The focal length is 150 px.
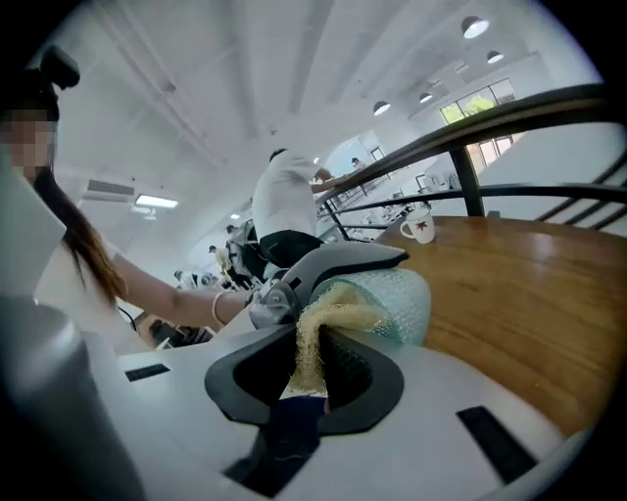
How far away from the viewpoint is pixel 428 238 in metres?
0.382

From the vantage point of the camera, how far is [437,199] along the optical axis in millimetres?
480

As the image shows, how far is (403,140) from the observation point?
3.554m

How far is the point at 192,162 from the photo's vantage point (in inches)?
88.87

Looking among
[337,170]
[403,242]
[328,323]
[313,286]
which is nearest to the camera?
[328,323]

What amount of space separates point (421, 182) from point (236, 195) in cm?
539.0

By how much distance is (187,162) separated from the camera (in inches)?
85.54

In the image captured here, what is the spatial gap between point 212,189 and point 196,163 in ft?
2.228

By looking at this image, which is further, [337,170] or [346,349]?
[337,170]

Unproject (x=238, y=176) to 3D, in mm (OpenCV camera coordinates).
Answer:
(-1672, -1730, 3027)

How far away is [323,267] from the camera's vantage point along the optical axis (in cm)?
12.4

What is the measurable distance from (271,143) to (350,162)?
210.7 cm

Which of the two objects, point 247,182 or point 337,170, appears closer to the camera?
point 247,182

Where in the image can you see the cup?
(397, 298)

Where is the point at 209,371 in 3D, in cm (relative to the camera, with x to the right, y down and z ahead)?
(-4.2, 5.0, 4.4)

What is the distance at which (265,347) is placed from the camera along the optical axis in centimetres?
6.8

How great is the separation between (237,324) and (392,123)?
18.328 ft

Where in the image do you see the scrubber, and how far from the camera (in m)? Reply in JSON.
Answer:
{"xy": [315, 328], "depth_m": 0.093}

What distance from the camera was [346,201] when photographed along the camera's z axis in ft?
12.051
